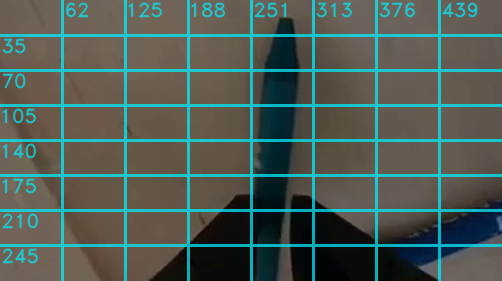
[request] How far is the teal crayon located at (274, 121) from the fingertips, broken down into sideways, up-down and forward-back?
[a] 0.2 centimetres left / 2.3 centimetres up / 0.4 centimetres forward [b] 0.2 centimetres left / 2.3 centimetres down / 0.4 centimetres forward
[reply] a
